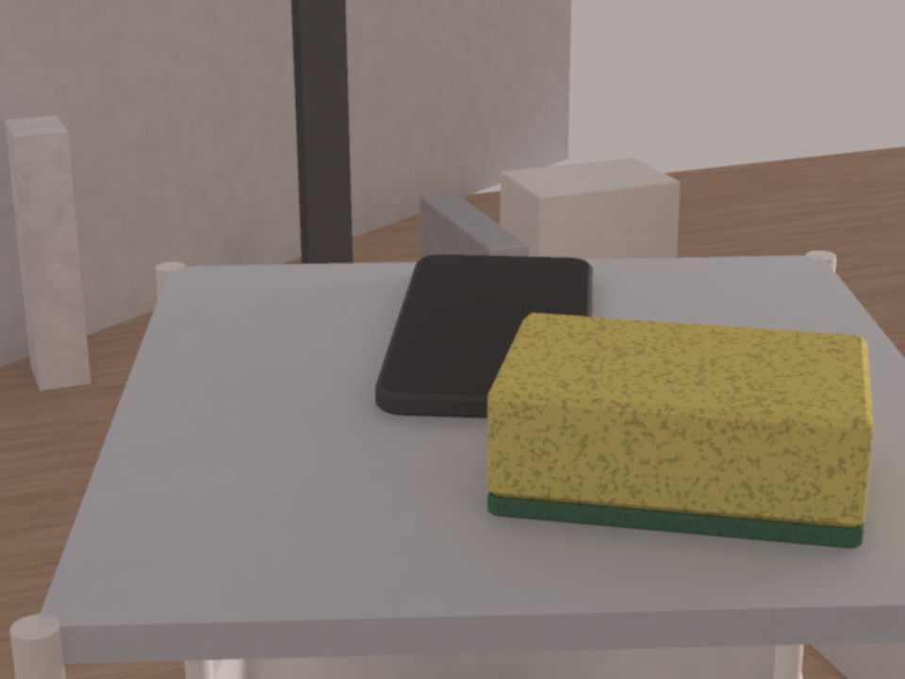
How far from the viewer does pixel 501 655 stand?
1.095 m

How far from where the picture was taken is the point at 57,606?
420 millimetres

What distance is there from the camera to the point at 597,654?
3.564ft

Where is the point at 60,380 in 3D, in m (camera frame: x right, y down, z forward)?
(-1.018, 0.107, 4.233)

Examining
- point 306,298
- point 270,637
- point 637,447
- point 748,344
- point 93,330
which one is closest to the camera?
point 270,637

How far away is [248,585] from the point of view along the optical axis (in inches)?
16.92

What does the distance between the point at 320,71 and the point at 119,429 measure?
215.7 cm

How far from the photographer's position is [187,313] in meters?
0.623

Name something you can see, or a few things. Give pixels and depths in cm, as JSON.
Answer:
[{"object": "sponge", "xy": [682, 429], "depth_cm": 44.3}]

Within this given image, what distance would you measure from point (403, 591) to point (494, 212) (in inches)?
208.98

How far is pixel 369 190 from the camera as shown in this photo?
5457mm

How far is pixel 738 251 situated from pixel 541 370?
4.915m

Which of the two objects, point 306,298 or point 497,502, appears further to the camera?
point 306,298

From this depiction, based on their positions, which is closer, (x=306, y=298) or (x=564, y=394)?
(x=564, y=394)

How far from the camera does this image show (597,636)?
1.372 ft

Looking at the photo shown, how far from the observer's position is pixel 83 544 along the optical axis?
0.451m

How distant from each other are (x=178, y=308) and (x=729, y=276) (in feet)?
0.724

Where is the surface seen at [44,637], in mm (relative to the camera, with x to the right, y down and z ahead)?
(-102, 74, 406)
